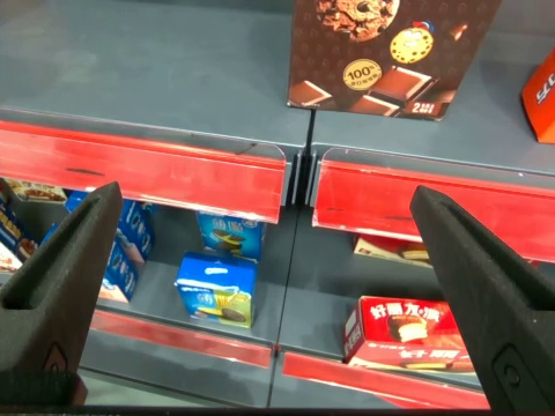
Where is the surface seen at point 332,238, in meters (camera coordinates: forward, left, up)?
(0.646, -0.090, -0.052)

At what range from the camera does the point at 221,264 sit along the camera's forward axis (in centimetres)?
48.3

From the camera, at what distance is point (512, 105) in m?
0.24

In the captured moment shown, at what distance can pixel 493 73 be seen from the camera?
25.3 cm

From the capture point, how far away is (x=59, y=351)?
0.241 feet

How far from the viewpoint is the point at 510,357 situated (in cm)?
8.4

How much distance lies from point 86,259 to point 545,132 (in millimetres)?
232

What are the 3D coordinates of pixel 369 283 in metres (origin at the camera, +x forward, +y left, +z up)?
(0.606, -0.142, -0.119)

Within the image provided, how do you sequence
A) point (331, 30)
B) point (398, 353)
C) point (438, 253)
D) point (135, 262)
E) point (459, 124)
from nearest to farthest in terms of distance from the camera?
point (438, 253), point (331, 30), point (459, 124), point (398, 353), point (135, 262)

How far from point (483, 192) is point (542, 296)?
0.13 metres

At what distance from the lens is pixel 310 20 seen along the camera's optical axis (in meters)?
0.19

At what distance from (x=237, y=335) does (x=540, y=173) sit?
44.7 cm

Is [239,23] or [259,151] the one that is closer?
[259,151]

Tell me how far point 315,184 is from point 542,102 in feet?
0.42

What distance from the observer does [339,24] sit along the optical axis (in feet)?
0.61

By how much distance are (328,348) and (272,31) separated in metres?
0.44

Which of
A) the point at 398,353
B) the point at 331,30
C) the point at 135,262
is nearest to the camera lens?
the point at 331,30

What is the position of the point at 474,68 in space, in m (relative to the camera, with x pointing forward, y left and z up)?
(0.257, -0.127, 0.091)

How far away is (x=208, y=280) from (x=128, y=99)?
28.5cm

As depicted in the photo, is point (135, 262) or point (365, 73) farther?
point (135, 262)

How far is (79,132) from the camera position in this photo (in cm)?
22.0

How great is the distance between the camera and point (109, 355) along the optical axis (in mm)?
704

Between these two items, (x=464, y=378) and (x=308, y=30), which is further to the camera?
(x=464, y=378)
